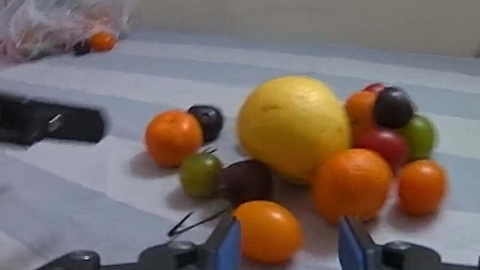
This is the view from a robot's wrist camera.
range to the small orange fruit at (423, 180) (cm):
22
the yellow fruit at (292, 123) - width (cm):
5
